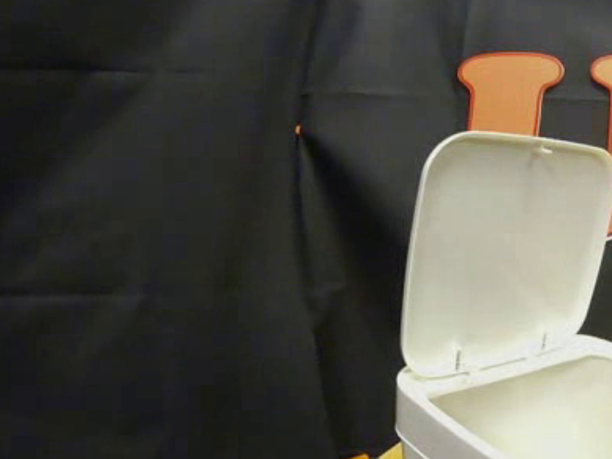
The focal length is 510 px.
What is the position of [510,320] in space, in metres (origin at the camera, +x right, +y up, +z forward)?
(0.146, -0.077, 0.339)

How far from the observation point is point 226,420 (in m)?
0.806

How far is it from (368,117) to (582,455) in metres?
0.598

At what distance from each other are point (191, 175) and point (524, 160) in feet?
1.810

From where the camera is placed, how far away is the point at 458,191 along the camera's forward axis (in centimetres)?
28.9

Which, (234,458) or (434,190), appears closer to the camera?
(434,190)

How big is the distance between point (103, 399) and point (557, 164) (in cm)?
75.1

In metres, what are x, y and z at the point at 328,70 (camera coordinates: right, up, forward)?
(0.020, 0.289, 0.788)

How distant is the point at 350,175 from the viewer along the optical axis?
77.2cm

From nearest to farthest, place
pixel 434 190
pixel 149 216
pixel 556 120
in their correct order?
1. pixel 434 190
2. pixel 556 120
3. pixel 149 216

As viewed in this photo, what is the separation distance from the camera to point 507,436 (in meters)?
0.351

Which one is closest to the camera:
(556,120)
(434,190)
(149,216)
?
(434,190)

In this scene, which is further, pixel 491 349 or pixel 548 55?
pixel 548 55

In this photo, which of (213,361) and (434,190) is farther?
(213,361)

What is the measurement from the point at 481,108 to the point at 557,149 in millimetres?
367

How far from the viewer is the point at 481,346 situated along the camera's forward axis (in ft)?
1.098

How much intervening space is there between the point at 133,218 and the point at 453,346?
549mm

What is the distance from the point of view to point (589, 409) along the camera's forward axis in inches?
14.05

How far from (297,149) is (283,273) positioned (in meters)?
0.229

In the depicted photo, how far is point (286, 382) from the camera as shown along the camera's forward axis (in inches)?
33.35

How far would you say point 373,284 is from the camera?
0.792 m

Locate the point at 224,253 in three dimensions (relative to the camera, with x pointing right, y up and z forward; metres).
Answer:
(-0.130, -0.039, 0.790)

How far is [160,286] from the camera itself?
2.467 ft
